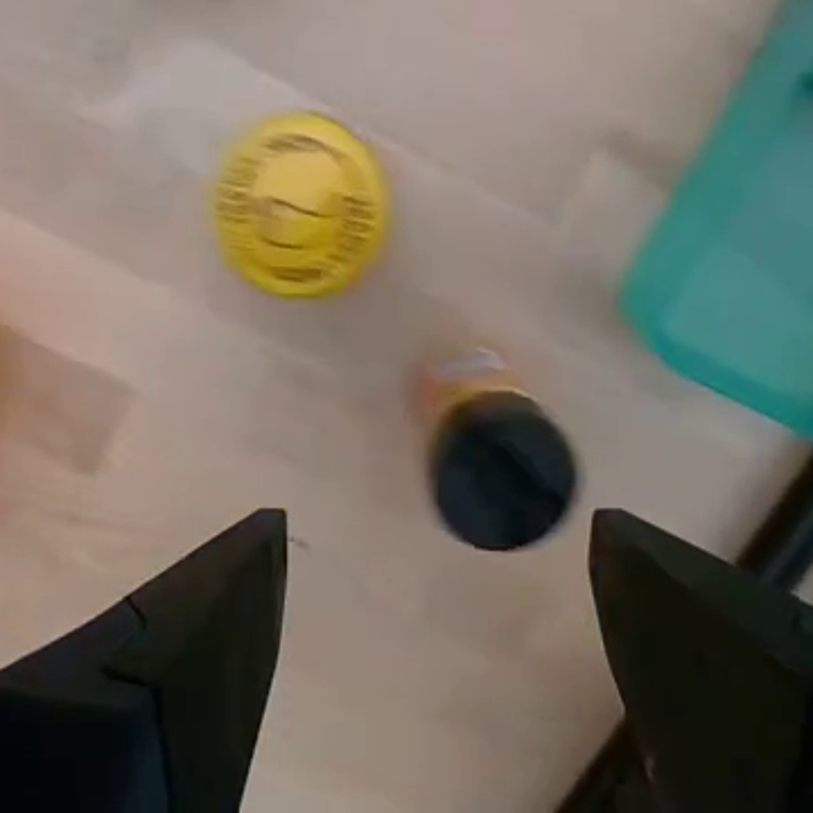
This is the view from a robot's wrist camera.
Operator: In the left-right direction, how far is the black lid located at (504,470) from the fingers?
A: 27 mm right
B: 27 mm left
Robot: A
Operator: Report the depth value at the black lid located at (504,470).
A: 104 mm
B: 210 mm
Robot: B
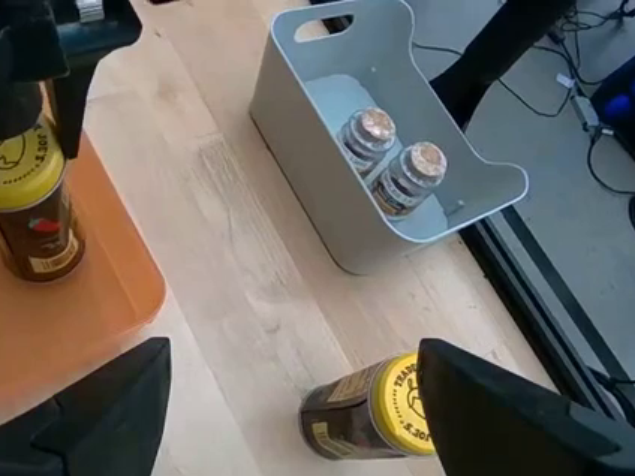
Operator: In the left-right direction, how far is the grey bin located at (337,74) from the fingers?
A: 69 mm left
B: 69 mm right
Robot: B
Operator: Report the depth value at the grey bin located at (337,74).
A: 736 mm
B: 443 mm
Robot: B
